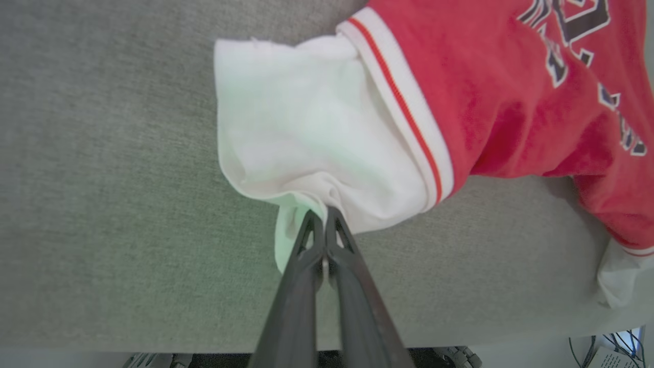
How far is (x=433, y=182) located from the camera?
0.382ft

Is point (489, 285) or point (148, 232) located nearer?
point (148, 232)

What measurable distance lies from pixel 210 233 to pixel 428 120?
11.6 centimetres

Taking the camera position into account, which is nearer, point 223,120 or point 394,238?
point 223,120

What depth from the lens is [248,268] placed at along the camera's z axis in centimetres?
13.3

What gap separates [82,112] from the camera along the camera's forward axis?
0.338ft

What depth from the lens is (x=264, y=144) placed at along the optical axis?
0.11 m

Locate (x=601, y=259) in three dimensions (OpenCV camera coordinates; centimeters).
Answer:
(26.7, 7.9, 23.1)

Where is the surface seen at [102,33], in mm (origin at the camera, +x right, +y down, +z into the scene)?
(-94, -61, 102)

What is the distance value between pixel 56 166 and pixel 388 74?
0.485 feet

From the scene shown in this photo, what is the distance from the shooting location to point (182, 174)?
117mm

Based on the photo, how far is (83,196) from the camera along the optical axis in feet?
0.35

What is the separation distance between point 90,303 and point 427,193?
170 millimetres

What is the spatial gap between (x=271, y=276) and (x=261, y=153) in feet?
0.23

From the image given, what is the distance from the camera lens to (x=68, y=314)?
114 mm

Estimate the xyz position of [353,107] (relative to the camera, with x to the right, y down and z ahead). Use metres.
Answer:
(0.012, -0.031, 0.113)

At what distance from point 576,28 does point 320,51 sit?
180 mm

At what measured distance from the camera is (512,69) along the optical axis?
12.0 cm

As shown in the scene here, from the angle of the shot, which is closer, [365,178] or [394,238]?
[365,178]

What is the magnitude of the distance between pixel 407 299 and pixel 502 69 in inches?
5.74

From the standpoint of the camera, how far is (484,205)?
0.570 feet
